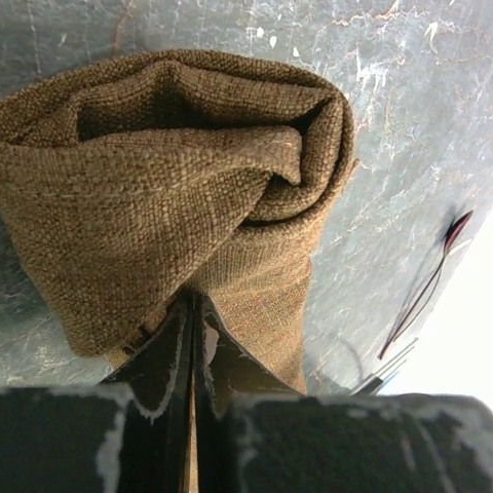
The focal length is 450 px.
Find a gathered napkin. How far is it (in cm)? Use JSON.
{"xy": [162, 161], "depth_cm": 8.5}
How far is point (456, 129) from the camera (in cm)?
31.7
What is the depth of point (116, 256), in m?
0.095
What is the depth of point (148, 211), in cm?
8.9
